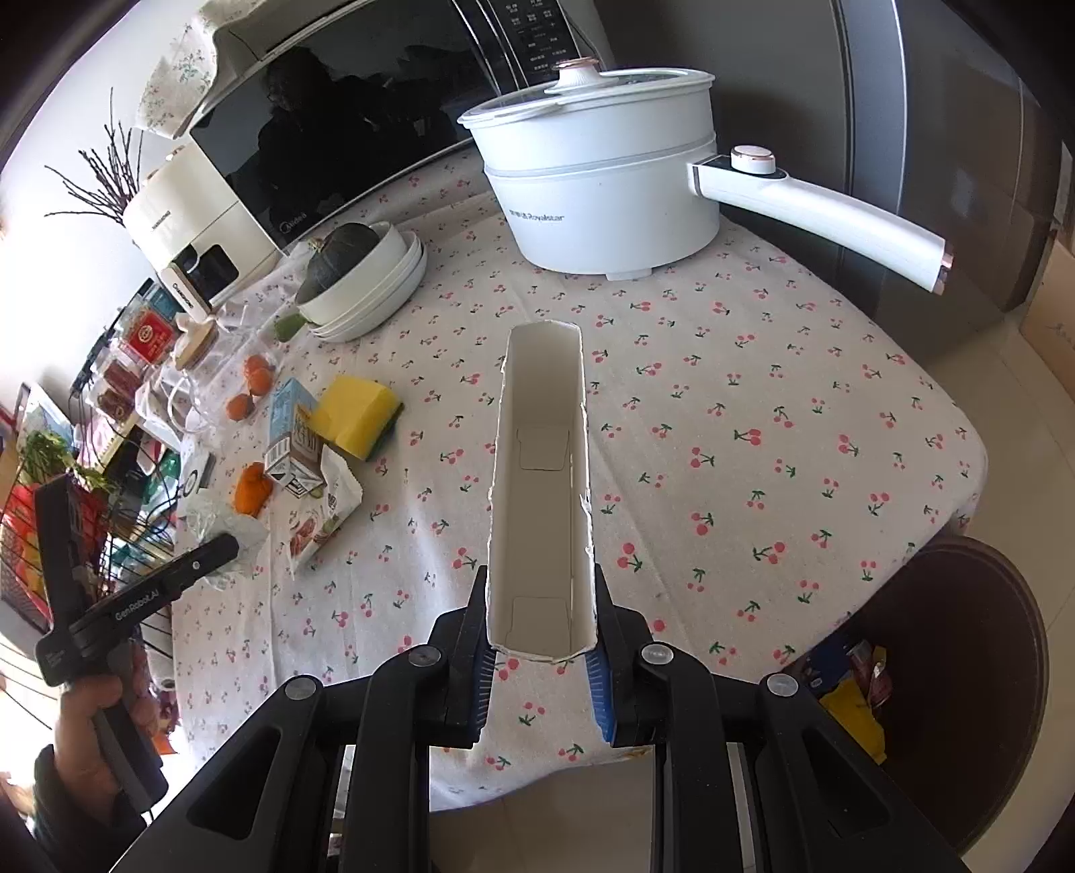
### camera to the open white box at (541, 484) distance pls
About 3.8 in.

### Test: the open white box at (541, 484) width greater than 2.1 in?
No.

